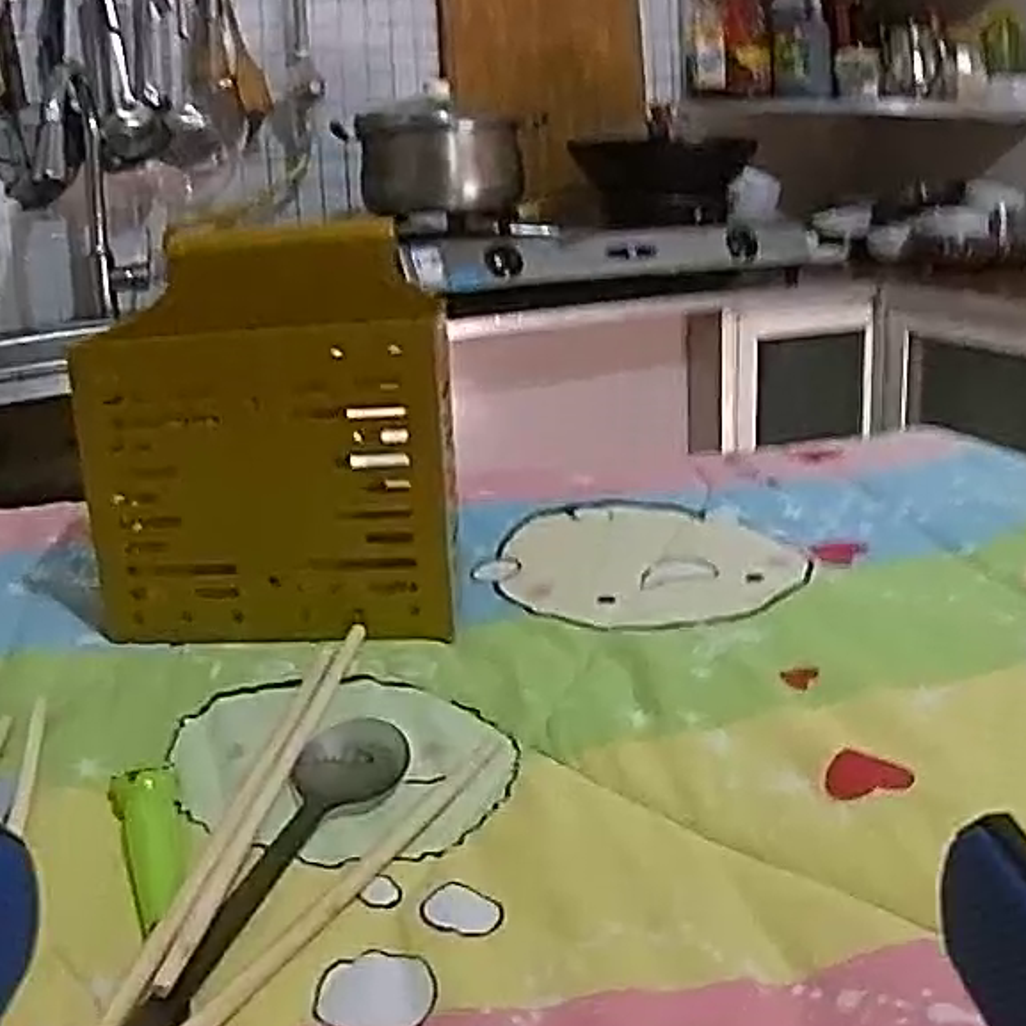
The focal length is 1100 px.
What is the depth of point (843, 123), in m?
2.182
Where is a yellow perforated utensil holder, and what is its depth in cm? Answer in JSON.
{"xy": [269, 484], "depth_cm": 43.1}
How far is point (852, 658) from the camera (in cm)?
37.6
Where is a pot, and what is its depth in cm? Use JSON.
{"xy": [438, 159], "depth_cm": 150.2}
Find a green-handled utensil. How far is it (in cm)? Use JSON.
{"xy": [148, 849], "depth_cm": 29.3}
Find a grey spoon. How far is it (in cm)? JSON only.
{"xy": [287, 849], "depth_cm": 29.4}
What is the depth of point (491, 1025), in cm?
22.6
